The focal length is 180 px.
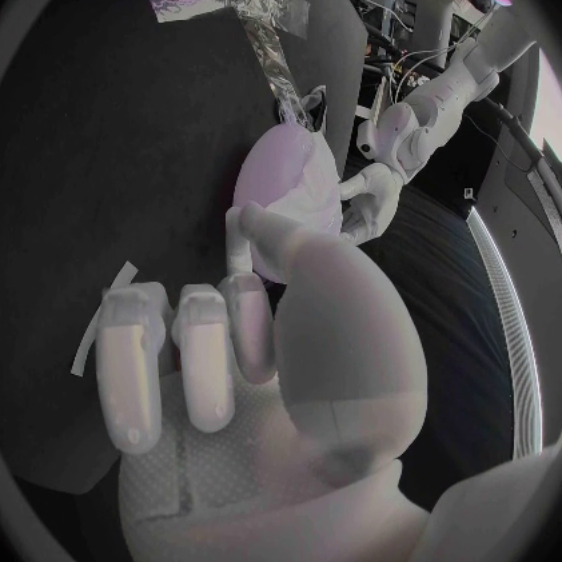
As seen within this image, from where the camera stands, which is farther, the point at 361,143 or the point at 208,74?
the point at 361,143

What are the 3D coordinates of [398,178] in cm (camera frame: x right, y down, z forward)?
(20.7, -14.0, 25.4)

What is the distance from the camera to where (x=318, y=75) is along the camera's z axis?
28.4 cm

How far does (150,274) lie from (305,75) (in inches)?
15.13

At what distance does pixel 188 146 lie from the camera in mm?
162

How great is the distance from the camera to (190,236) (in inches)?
8.64

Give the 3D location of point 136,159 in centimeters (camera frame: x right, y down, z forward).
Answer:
(-13.9, -9.2, 12.2)

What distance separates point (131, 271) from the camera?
16.1 centimetres

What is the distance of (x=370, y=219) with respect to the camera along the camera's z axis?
0.900ft

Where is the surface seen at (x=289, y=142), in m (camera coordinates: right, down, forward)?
(0.010, -0.122, 0.173)

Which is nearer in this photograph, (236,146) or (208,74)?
(208,74)

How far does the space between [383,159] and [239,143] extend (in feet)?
0.788

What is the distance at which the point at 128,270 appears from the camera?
157mm

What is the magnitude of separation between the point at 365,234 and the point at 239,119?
0.795 feet

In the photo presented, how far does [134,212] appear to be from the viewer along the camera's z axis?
0.142 m

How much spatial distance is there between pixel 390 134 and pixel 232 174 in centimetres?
26.9

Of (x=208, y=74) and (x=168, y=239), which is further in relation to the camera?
(x=168, y=239)

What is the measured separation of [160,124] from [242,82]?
0.386 ft

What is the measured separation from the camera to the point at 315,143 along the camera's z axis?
0.184 meters

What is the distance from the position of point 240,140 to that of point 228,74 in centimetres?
7.7

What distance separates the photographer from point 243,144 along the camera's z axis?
0.225 m
